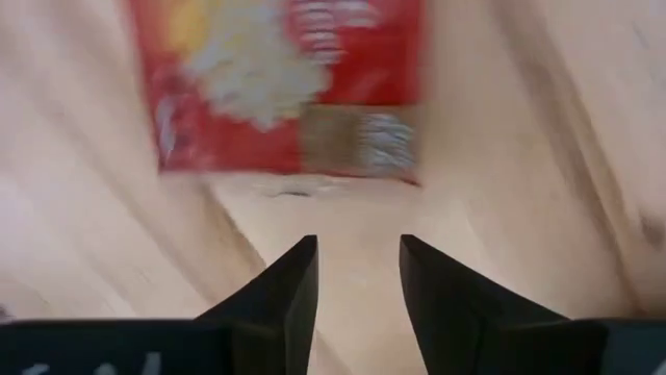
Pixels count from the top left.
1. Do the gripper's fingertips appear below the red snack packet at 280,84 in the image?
Yes.
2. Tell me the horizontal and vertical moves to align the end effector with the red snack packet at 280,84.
To point right at the red snack packet at 280,84, I need to shift 28 millimetres to the left and 49 millimetres up.
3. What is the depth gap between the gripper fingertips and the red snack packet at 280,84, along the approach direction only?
Moving straight along its axis, the tool tip reaches the level of the red snack packet at 280,84 after 26 millimetres.
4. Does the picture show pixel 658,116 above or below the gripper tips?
In the picture, pixel 658,116 is above the gripper tips.
